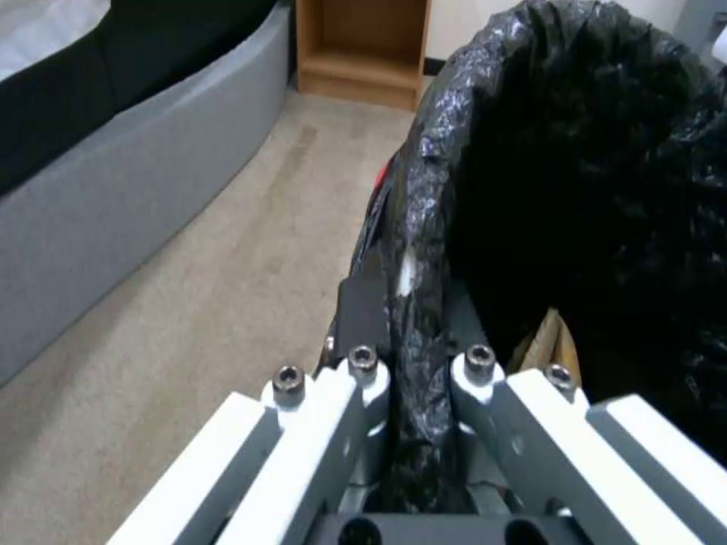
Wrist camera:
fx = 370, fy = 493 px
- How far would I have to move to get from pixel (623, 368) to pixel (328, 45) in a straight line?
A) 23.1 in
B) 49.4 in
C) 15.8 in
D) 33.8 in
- B)
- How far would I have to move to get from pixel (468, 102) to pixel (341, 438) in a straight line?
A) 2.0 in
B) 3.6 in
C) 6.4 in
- B)
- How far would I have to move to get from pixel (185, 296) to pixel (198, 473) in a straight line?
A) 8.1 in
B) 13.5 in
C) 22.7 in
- C)
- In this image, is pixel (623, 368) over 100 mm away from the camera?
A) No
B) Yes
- B)
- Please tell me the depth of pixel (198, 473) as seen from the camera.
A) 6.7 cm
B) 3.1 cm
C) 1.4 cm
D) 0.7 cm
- A)
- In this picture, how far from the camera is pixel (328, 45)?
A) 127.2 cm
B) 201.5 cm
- A)
